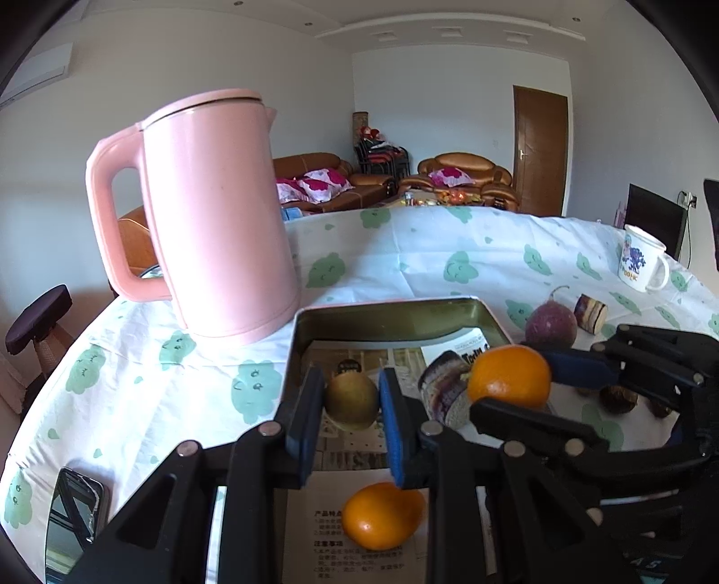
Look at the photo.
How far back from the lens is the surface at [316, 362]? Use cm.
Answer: 21.7 centimeters.
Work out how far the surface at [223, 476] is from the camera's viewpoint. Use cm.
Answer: Somewhere near 6.3 centimeters.
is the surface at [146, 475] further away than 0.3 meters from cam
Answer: no
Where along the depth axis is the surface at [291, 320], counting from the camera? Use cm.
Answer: Depth: 28.0 centimeters.
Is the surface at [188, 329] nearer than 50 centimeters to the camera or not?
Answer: yes
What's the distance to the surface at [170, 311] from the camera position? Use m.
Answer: It's roughly 0.285 meters from the lens.
